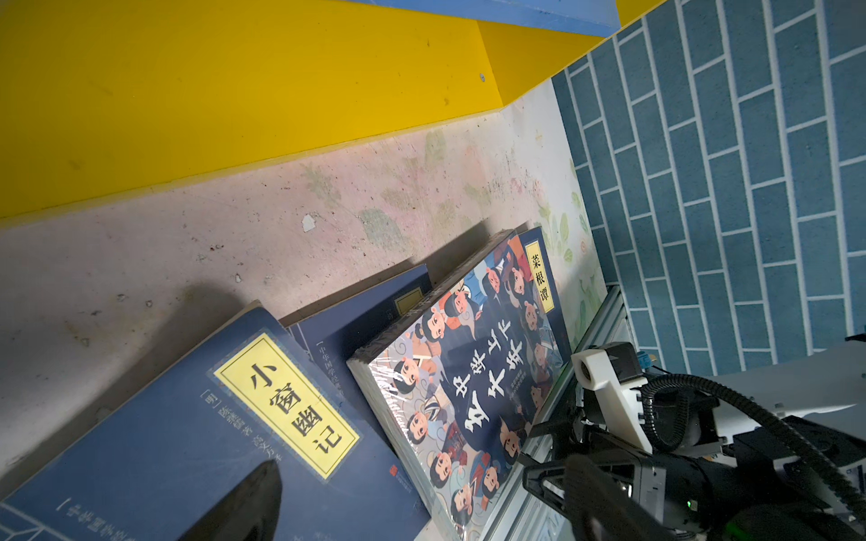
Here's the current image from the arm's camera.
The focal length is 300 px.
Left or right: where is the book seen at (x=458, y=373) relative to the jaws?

Right.

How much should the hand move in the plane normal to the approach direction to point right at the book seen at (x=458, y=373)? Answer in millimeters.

Right by 33 millimeters; down by 80 millimeters.

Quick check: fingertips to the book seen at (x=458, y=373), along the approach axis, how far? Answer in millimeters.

138 millimeters.

